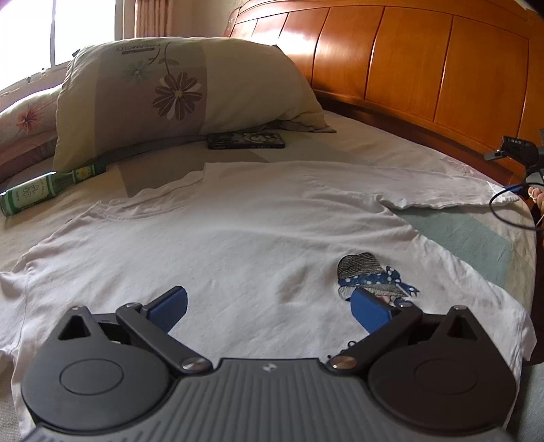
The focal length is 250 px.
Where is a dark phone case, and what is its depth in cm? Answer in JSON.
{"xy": [246, 140], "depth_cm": 50.6}
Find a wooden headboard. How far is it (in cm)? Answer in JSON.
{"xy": [408, 61], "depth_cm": 56.6}
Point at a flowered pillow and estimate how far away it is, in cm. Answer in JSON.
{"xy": [176, 92], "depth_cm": 43.8}
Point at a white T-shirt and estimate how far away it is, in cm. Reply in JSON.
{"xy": [238, 238], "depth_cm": 25.7}
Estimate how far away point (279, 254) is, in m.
0.242
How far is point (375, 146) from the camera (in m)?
0.543
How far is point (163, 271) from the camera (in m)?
0.220
